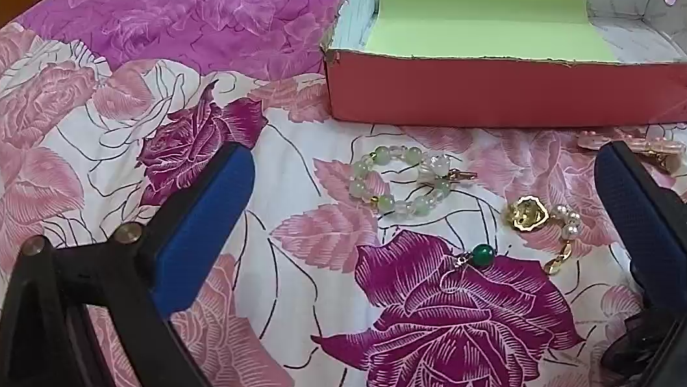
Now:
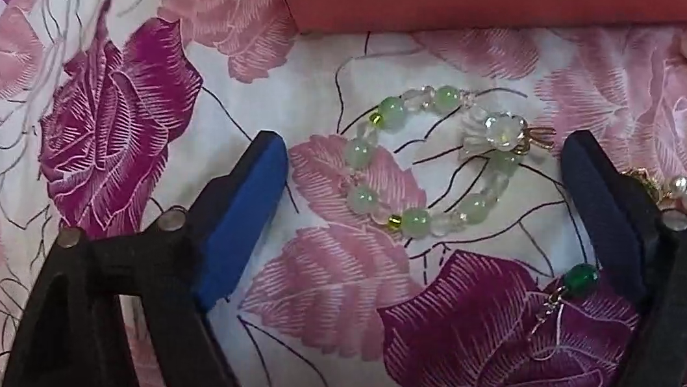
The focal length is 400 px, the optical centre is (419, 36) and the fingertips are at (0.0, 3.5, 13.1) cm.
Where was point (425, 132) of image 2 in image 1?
[400, 170]
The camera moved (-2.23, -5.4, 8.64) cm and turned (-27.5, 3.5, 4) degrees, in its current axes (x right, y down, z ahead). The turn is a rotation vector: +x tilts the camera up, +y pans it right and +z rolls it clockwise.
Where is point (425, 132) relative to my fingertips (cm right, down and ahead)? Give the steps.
Same point in image 1: (400, 170)
Lens distortion: small
Corrected for the turn = (400, 170) rotated by (27.5, -3.5, -4) degrees = (379, -25)
Disparity in y = -25 - 132 = -157 px
Pixels from centre = -25 - 36 = -61 px
Depth = (focal length * move down - pixels from centre * move ahead) / disparity = (400 * (-5.4) - (-61) * 8.64) / (-157) = (-2160 - (-527.04)) / (-157) = -1632.96 / (-157) = 10.4 cm
Right of the camera = (x - centre x) * depth / focal length = (425 - 419) * 10.4 / 400 = 0.2 cm
Down from the camera = (y - centre y) * depth / focal length = (132 - 36) * 10.4 / 400 = 2.5 cm
From the fingertips = (right, down, depth) - fingertips = (0.2, 2.5, 10.4) - (0.0, 3.5, 13.1) = (0.2, -1.0, -2.7) cm
Between the fingers? maybe
